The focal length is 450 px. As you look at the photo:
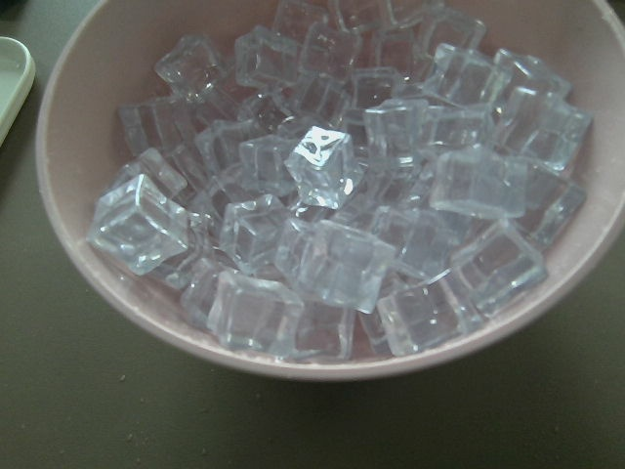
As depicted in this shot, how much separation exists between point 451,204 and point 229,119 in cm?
10.9

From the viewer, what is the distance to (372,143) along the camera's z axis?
0.191 meters

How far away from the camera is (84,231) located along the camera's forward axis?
0.475 feet

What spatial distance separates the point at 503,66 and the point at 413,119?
0.130ft

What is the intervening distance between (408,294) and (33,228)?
21.4 centimetres

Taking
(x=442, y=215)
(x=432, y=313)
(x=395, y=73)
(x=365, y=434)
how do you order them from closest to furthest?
(x=432, y=313)
(x=442, y=215)
(x=365, y=434)
(x=395, y=73)

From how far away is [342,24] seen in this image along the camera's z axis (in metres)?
0.218

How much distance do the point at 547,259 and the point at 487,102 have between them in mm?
69

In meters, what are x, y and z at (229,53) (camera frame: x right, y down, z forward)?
(-0.039, -0.086, 0.212)

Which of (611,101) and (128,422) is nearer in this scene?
(611,101)

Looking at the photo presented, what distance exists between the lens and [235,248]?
175 millimetres

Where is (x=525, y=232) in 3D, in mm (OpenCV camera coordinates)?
(74, -2, 157)

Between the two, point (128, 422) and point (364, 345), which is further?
point (128, 422)

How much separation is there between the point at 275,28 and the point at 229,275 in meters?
0.131

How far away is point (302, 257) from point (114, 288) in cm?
6.2

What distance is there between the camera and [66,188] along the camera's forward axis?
0.151 meters

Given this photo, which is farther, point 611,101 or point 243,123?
point 243,123

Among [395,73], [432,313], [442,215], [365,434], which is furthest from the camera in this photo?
[395,73]

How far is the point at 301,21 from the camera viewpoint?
0.216m

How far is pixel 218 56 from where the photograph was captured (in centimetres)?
21.0

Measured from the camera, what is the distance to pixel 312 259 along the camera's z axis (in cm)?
15.9

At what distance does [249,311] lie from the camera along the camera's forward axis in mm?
142

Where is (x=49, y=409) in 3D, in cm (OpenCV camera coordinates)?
(-12.2, 8.0, 21.0)
